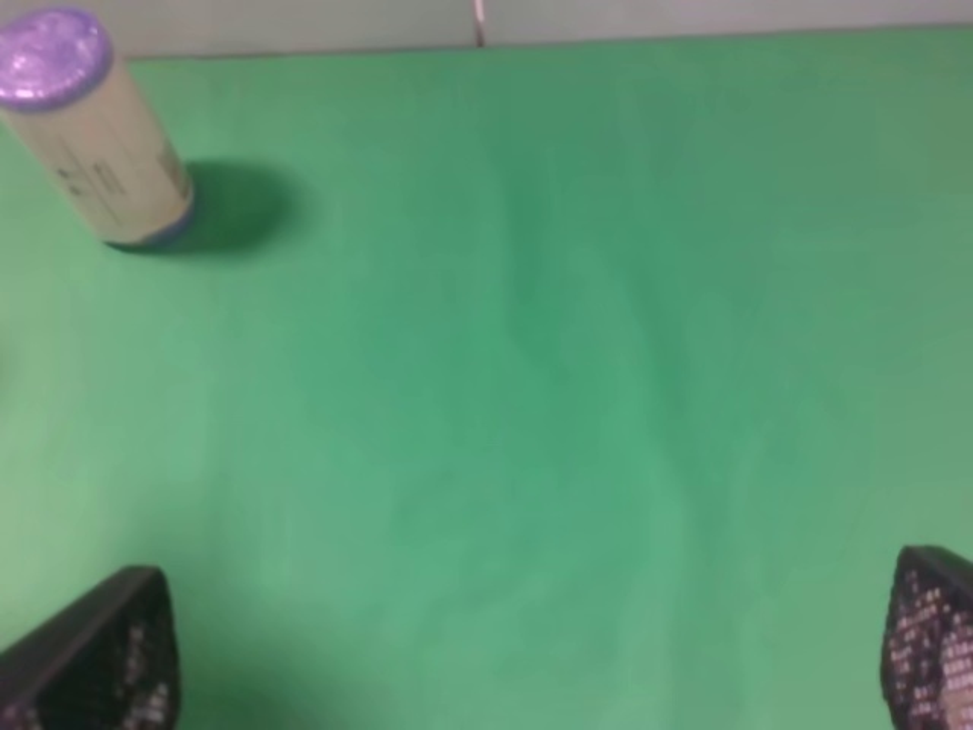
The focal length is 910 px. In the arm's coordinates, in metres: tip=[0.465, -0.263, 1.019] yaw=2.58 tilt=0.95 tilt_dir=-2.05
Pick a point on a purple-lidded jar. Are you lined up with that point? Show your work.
Purple-lidded jar: at (96, 130)
Where the gripper would land if lowered vertically: below the picture
Offset right in the picture ≈ -0.202 m
Offset up in the picture ≈ 0.283 m
Picture right, in the arm's axes = (cos(yaw), sin(yaw)) = (cos(2.58), sin(2.58)) = (-0.846, 0.533)
Picture up, in the arm's axes = (-sin(yaw), cos(yaw)) = (-0.533, -0.846)
Move = offset right × picture right + offset up × picture up = -0.202 × (-0.846, 0.533) + 0.283 × (-0.533, -0.846) = (0.020, -0.347) m
Goal = tip + move = (0.465, -0.263) + (0.020, -0.347) = (0.485, -0.610) m
Length of the move = √(0.020² + (-0.347)²) = 0.348 m
Lined up (within 0.02 m)? 0.348 ≥ 0.02, so no
